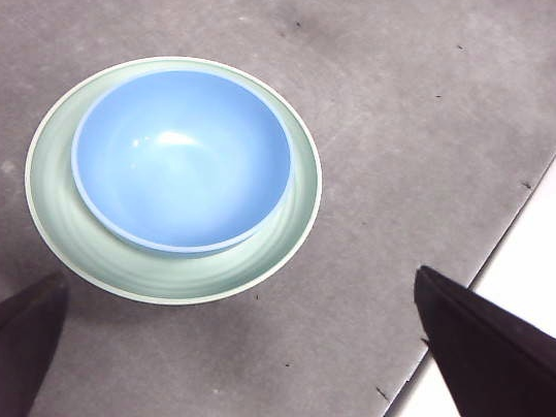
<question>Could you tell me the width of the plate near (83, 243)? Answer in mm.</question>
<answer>Around 172 mm, I'd say.</answer>
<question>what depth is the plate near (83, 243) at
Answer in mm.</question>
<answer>256 mm, roughly.</answer>
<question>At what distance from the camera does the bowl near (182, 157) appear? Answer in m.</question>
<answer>Approximately 0.340 m.</answer>
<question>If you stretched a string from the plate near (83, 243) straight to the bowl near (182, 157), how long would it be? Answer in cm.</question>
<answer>I get 10.7 cm.</answer>
